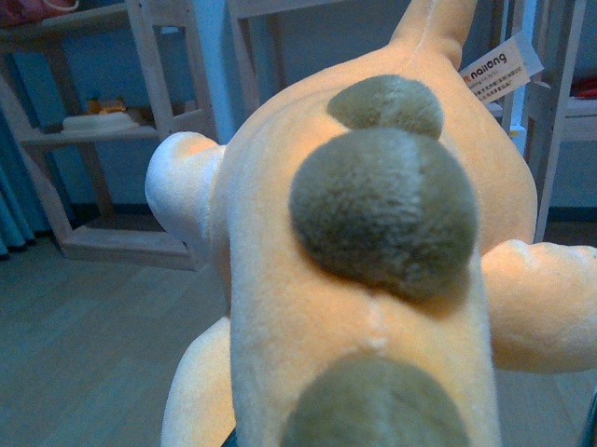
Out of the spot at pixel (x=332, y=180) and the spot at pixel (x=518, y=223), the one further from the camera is the spot at pixel (x=518, y=223).
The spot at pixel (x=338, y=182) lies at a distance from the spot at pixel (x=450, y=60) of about 121 mm.
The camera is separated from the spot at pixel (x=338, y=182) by 62 mm.
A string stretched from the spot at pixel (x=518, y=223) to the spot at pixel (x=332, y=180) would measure 93 mm.
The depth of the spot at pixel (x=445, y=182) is 60 mm.
